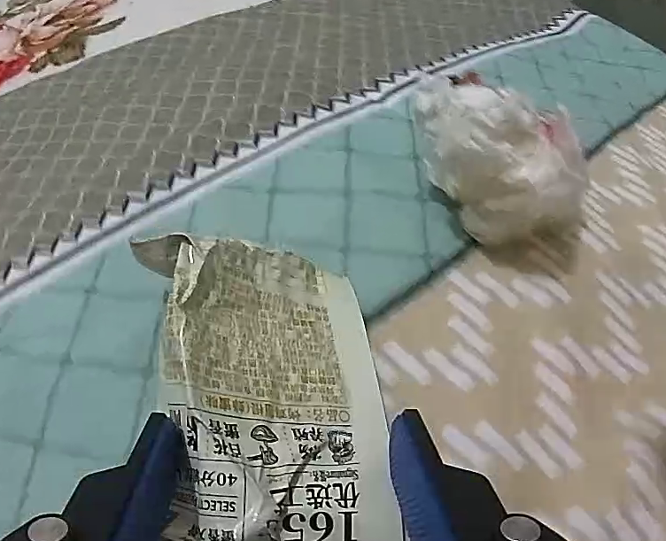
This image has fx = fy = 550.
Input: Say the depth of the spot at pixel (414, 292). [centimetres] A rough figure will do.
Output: 17 cm.
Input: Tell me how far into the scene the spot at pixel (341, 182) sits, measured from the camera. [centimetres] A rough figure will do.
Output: 20 cm.
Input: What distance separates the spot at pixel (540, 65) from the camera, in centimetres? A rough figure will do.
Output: Approximately 28 cm.
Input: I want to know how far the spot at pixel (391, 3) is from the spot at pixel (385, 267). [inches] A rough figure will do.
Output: roughly 9 in
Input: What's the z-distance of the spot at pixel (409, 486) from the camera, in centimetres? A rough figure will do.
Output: That's 10 cm.
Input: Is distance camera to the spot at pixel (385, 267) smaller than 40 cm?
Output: Yes
